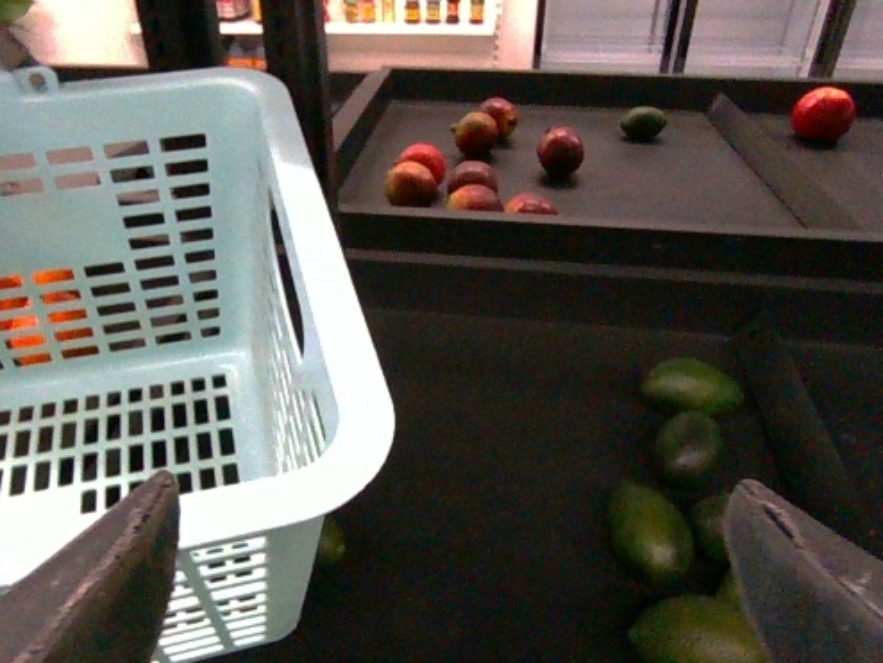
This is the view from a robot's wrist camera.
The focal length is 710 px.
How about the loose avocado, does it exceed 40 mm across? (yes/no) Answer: yes
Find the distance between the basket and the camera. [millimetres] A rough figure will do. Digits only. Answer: 243
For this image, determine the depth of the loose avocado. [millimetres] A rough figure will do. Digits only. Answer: 536
